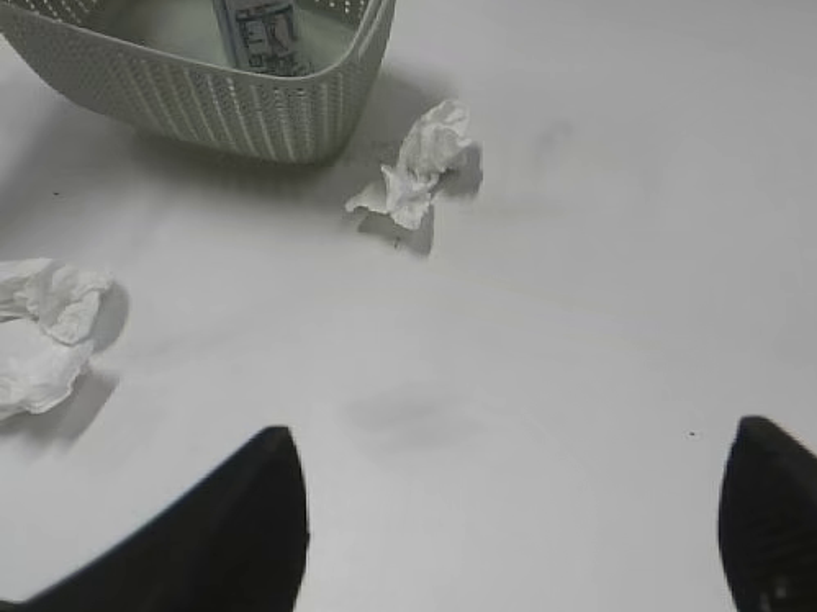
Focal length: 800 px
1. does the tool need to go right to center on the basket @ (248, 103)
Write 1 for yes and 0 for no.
0
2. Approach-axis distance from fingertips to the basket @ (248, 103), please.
Roughly 32.3 cm.
